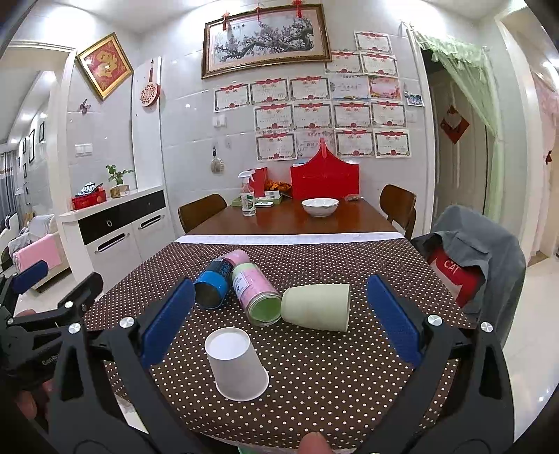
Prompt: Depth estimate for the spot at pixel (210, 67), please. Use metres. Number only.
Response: 1.321

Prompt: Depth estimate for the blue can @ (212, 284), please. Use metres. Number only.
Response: 0.375

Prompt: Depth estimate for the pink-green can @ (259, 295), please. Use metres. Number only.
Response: 0.332

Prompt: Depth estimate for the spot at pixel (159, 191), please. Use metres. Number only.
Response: 1.581

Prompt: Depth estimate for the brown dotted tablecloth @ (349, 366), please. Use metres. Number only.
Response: 0.238

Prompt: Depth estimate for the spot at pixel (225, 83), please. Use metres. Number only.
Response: 1.362

